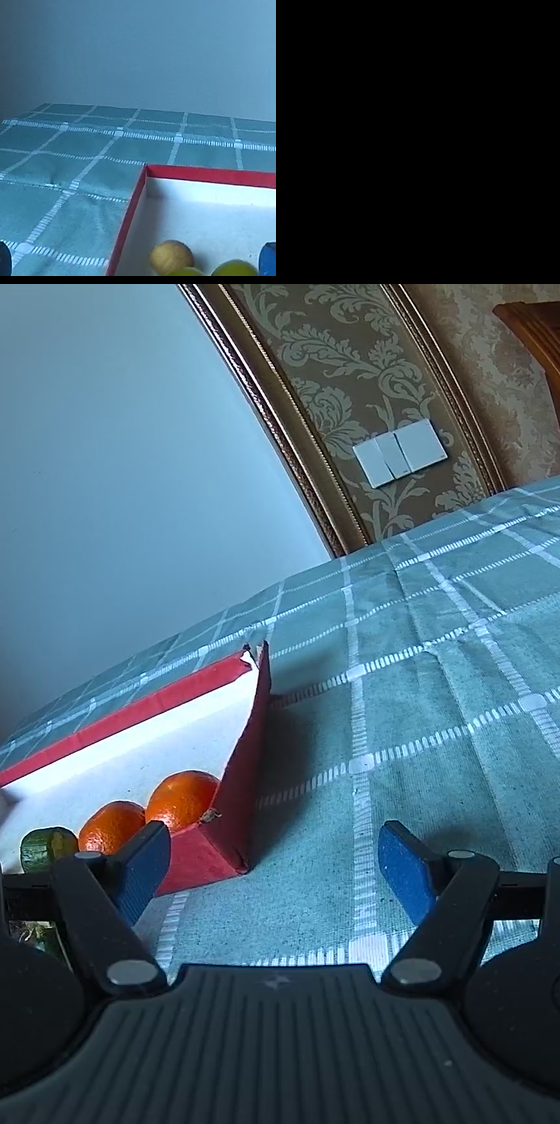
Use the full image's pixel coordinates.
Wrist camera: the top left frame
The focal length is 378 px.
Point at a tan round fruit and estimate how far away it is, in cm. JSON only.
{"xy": [170, 257], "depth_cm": 24.8}
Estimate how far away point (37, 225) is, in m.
0.32
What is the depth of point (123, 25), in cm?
85.5
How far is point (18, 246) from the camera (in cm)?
29.0
